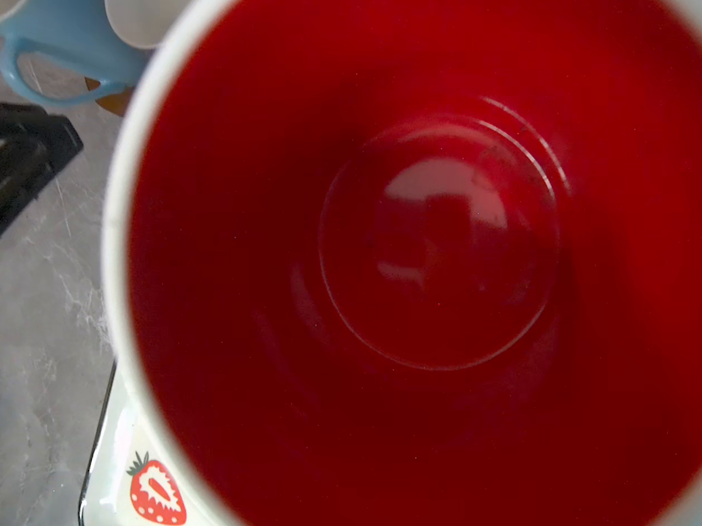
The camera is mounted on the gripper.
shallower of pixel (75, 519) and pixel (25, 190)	Pixel (25, 190).
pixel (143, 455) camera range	353mm.
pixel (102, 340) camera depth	384mm.
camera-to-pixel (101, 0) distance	311mm.
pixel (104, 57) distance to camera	332mm.
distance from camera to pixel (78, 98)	337mm.
